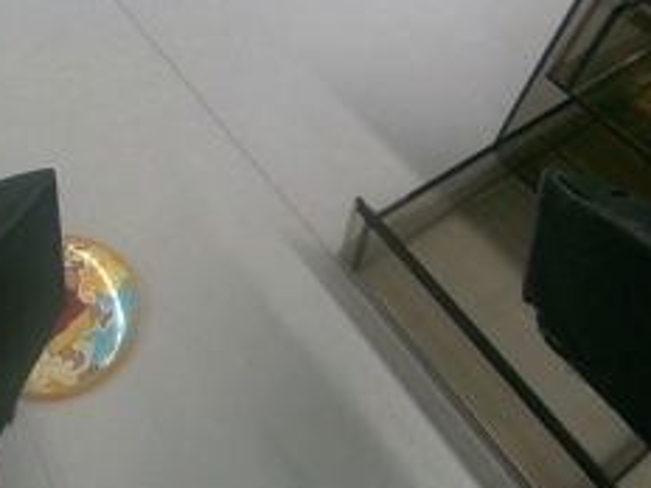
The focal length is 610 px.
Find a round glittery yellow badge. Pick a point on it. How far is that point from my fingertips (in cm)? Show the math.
Where the fingertips would meet: pixel (288, 206), depth ≈ 11.2 cm
Round glittery yellow badge: pixel (91, 343), depth ≈ 15.3 cm
Ahead = object depth − fingertip depth = 15.3 − 11.2 = 4.1 cm
Right of the fingertips ≈ -4.6 cm
Down from the fingertips ≈ 3.7 cm
Straight-line distance = √(ahead² + right² + down²) = √(4.1² + (-4.6)² + 3.7²) = 7.2 cm
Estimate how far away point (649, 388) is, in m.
0.072
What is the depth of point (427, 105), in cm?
21.4
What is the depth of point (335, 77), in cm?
22.1
